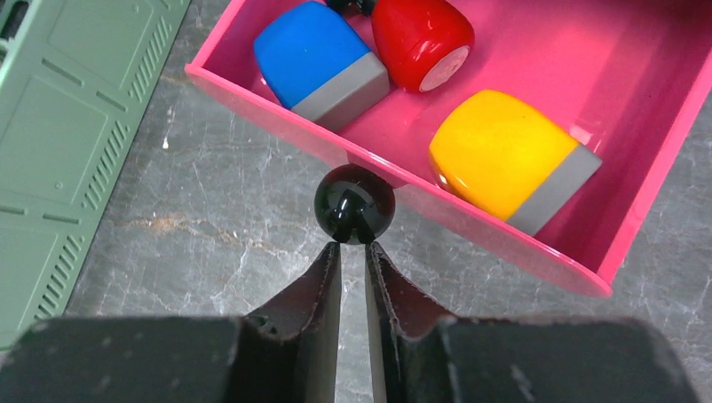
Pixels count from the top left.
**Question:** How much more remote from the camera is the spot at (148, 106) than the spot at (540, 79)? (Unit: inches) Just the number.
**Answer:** 4.4

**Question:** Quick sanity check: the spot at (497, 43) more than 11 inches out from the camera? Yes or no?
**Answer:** No

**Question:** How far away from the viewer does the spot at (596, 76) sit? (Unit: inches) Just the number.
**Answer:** 6.3

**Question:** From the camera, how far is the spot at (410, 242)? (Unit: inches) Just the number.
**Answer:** 9.1

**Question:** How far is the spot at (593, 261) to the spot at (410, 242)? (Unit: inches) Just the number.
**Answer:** 4.4

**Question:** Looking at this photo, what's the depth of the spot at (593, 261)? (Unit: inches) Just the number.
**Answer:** 5.1

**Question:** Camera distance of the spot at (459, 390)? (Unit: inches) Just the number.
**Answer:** 1.3

